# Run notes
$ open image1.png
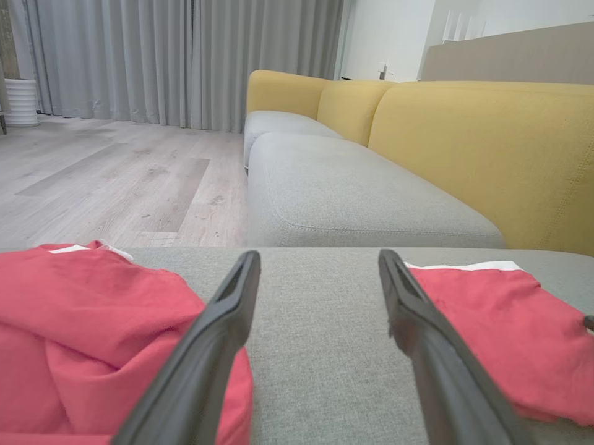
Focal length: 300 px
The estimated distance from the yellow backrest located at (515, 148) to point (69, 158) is 2.2 m.
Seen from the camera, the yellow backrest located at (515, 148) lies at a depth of 0.7 m.
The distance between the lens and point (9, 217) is 1.1 m.
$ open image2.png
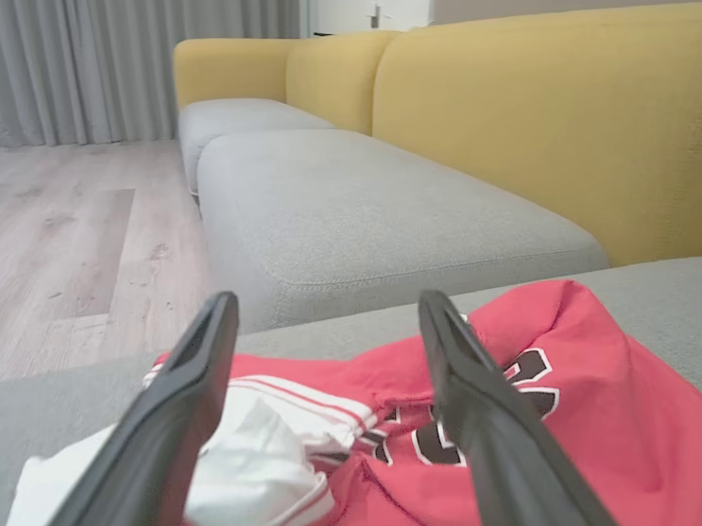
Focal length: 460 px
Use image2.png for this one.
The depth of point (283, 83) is 2.6 m.
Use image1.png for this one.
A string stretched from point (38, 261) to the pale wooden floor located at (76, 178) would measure 1.7 m.
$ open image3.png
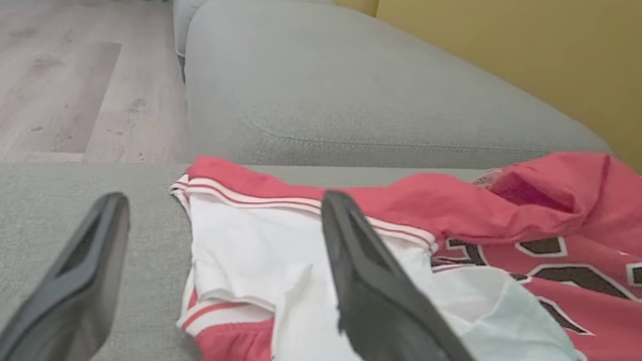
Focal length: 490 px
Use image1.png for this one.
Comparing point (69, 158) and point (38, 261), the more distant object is point (69, 158).
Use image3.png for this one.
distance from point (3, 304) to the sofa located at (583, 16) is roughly 1.0 m
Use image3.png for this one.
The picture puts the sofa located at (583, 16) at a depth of 0.9 m.
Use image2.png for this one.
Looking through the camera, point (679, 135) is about 0.7 m away.
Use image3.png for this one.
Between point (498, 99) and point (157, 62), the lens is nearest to point (498, 99).
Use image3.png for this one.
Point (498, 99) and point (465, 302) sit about 0.6 m from each other.
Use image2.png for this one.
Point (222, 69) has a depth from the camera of 2.5 m.
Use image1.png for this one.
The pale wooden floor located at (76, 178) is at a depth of 1.6 m.
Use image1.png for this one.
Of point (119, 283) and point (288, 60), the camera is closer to point (119, 283).
